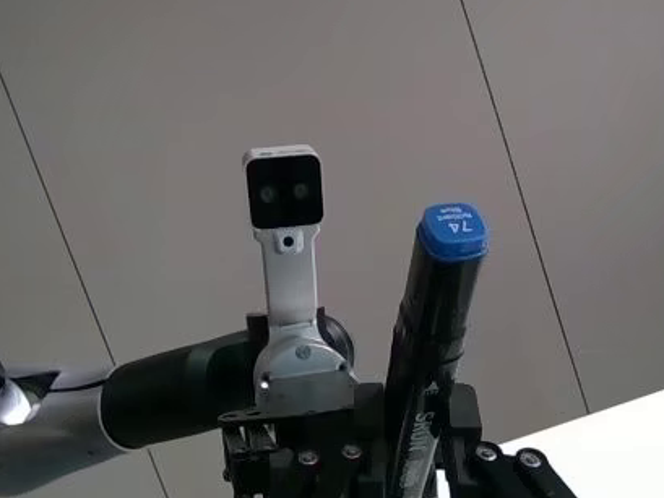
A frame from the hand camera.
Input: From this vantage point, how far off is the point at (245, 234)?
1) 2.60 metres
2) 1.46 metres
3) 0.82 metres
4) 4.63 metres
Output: 2) 1.46 metres
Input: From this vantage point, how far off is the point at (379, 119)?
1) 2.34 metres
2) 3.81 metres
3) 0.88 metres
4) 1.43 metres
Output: 4) 1.43 metres
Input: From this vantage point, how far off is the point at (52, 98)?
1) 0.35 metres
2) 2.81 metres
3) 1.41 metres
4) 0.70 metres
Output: 3) 1.41 metres
